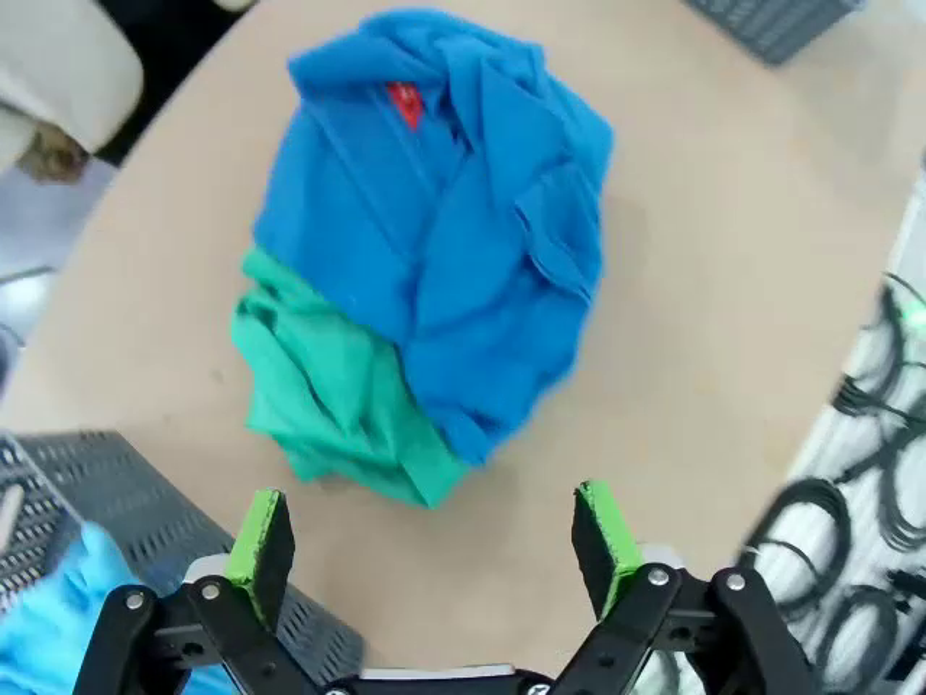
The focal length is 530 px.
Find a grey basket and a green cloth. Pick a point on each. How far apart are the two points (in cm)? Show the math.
Grey basket: at (88, 477), depth ≈ 28.5 cm
Green cloth: at (333, 398), depth ≈ 28.8 cm
Offset across the image ≈ 18.4 cm
Depth offset = 28.8 - 28.5 = 0.3 cm
Distance = √(offset across the image² + depth offset²) = √(18.4² + 0.3²) = 18.4 cm
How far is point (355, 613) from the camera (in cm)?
36.2
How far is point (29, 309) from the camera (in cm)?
124.9
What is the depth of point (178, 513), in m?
0.335
